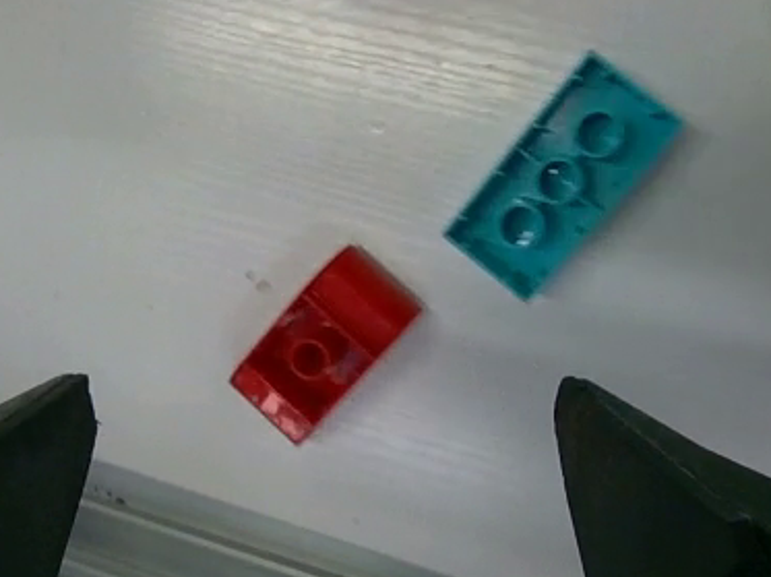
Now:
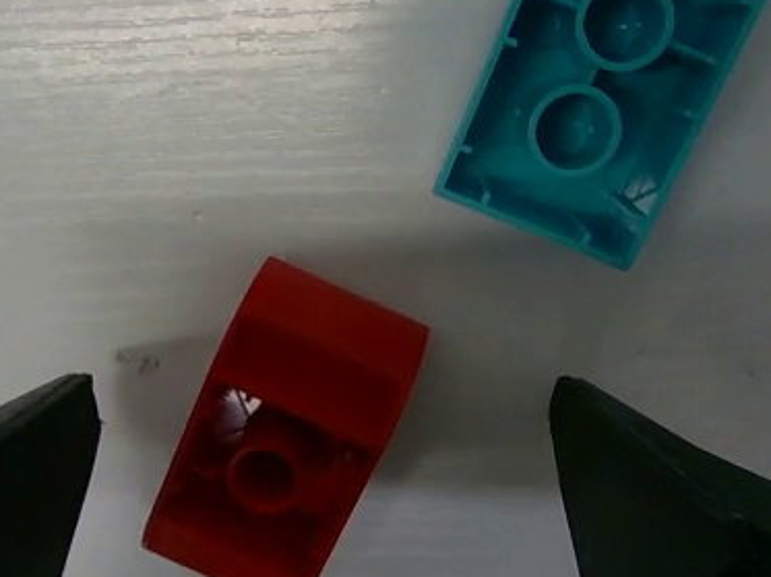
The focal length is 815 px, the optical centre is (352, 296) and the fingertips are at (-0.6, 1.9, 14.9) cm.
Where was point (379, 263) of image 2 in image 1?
[407, 263]
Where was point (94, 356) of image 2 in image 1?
[233, 270]
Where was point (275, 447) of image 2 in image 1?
[319, 344]
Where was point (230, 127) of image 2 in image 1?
[348, 168]
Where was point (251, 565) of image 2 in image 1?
[286, 409]
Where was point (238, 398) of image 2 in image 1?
[310, 312]
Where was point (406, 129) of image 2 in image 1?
[441, 197]
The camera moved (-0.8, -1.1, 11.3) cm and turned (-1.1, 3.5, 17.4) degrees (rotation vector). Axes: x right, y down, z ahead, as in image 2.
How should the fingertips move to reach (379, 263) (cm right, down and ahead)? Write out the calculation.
Match in image 1: (407, 263)
Lens distortion: small, but the point shifts too little to triangulate reliably
Depth ≈ 14.7 cm
Right of the camera = (x - centre x) * depth / focal length = (379 - 352) * 14.7 / 815 = 0.5 cm
Down from the camera = (y - centre y) * depth / focal length = (263 - 296) * 14.7 / 815 = -0.6 cm
From the fingertips = (right, down, depth) - fingertips = (0.5, -0.6, 14.7) - (-0.6, 1.9, 14.9) = (1.1, -2.5, -0.2) cm
Between the fingers? no
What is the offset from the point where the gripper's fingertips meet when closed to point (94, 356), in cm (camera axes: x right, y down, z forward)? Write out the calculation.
Match in image 1: (233, 270)
Lens distortion: small
With the camera's turn undone = (233, 270) rotated by (1.1, -3.5, -17.4) degrees = (178, 299)
Shift in x = 178 - 94 = 84 px
Pixels from centre = 178 - 352 = -174 px
Depth = (focal length * move right - pixels from centre * move ahead) / shift = (815 * (-0.8) - (-174) * 11.3) / 84 = (-652 - (-1966.2)) / 84 = 1314.2 / 84 = 15.6 cm
Right of the camera = (x - centre x) * depth / focal length = (94 - 352) * 15.6 / 815 = -4.9 cm
Down from the camera = (y - centre y) * depth / focal length = (356 - 296) * 15.6 / 815 = 1.1 cm
From the fingertips = (right, down, depth) - fingertips = (-4.9, 1.1, 15.6) - (-0.6, 1.9, 14.9) = (-4.3, -0.8, 0.7) cm
Between the fingers? maybe
